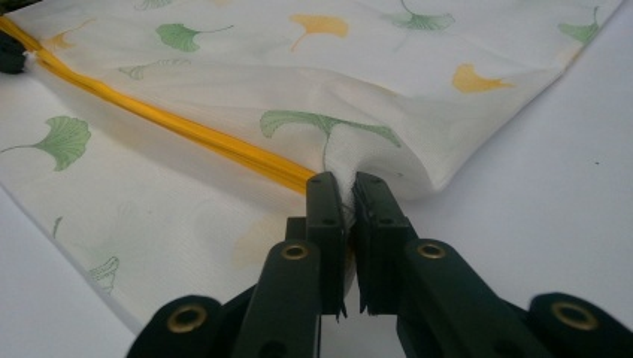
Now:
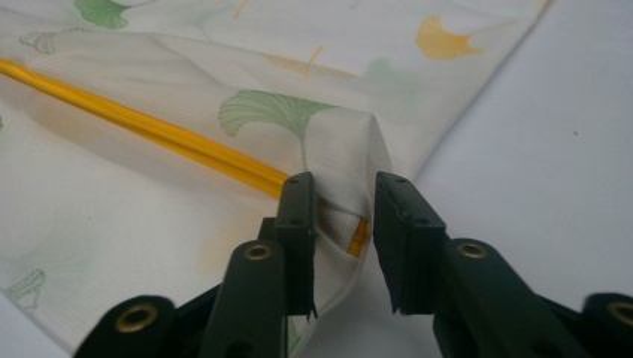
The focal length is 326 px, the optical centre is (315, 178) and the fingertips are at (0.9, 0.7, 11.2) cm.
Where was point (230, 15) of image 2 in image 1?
[287, 49]
